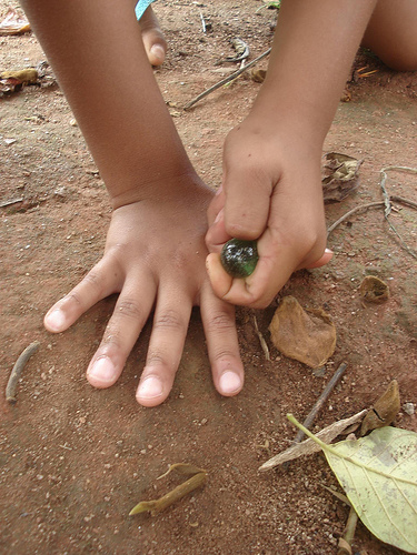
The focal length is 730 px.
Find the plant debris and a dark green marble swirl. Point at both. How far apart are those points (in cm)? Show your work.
Plant debris: pixel (310, 443), depth ≈ 29.5 cm
Dark green marble swirl: pixel (239, 258), depth ≈ 31.0 cm
Offset in the image plane ≈ 8.1 cm
Depth offset = 31.0 − 29.5 = 1.5 cm
Straight-line distance = √(offset in the image plane² + depth offset²) = √(8.1² + 1.5²) = 8.2 cm
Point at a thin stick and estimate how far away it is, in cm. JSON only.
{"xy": [226, 80], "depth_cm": 54.0}
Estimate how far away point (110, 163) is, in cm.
37.5
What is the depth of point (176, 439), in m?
0.30
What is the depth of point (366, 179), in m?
0.42
